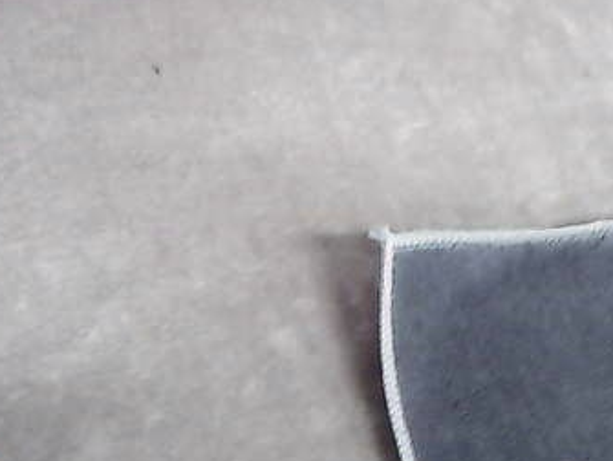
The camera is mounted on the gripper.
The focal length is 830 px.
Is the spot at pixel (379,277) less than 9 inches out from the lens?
No.
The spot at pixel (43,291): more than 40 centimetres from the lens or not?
No.
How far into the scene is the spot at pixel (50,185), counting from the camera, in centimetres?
Somewhere near 28.1 centimetres.
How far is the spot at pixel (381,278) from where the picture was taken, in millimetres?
Its depth is about 288 millimetres.
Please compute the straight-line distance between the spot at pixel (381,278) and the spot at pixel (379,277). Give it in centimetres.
Estimated: 3.2 centimetres.
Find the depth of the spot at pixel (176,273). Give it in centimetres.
Somewhere near 28.4 centimetres.
